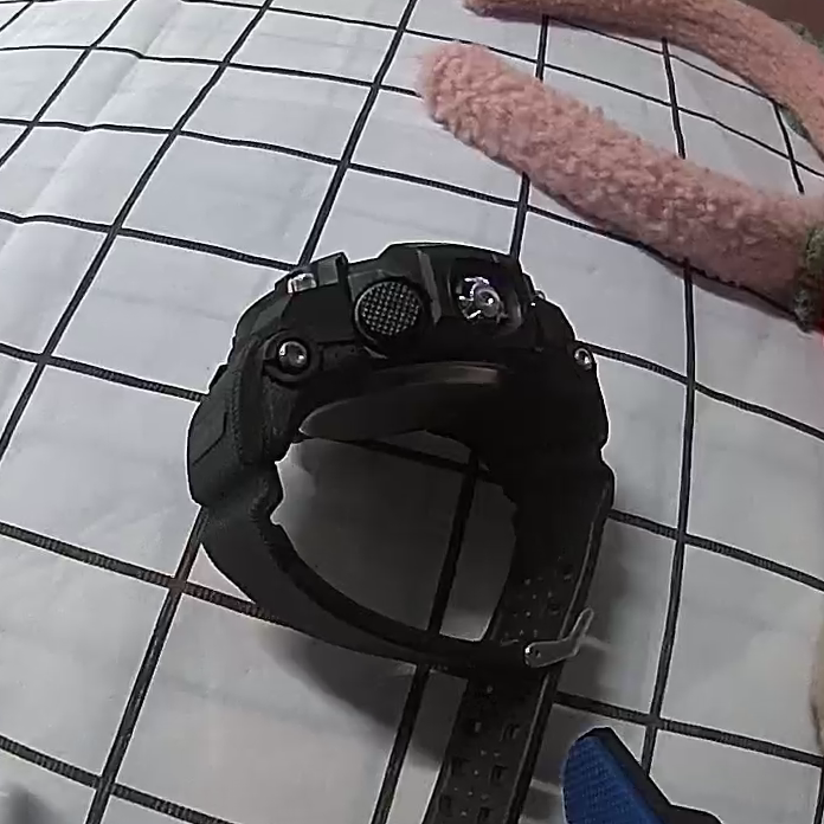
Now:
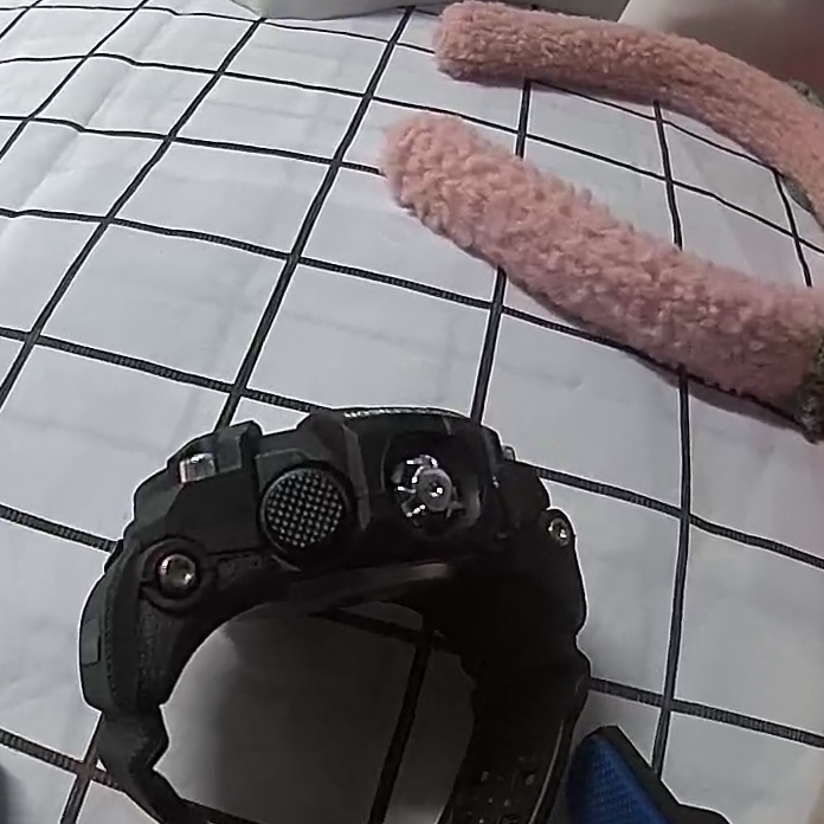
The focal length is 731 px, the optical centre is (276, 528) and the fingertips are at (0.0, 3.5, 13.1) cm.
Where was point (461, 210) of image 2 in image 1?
[489, 123]
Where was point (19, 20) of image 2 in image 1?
out of view
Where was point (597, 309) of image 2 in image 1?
[610, 208]
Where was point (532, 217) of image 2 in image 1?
[551, 128]
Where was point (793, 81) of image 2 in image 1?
[790, 21]
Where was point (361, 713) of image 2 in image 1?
[419, 534]
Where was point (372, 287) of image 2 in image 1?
[413, 188]
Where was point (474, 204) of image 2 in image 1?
[500, 117]
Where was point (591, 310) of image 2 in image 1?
[605, 209]
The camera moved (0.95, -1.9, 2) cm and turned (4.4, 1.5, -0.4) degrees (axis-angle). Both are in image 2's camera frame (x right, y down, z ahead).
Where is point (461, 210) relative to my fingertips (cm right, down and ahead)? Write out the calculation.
In image 1: (489, 123)
Lens distortion: too large to triangulate
Estimated depth: about 14.9 cm
Right of the camera: about 4.1 cm
Down from the camera: about -7.1 cm
From the fingertips = (right, down, depth) - fingertips = (4.1, -7.1, 14.9) - (0.0, 3.5, 13.1) = (4.1, -10.6, 1.8) cm
Is that point where the fingertips would close? no
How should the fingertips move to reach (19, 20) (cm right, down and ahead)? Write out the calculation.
In image 1: out of view, so can't triangulate
Estimated depth: about 21.5 cm
Right of the camera: about -9.8 cm
Down from the camera: about -19.3 cm
From the fingertips = (right, down, depth) - fingertips = (-9.8, -19.3, 21.5) - (0.0, 3.5, 13.1) = (-9.8, -22.8, 8.4) cm
Is that point where the fingertips would close? no
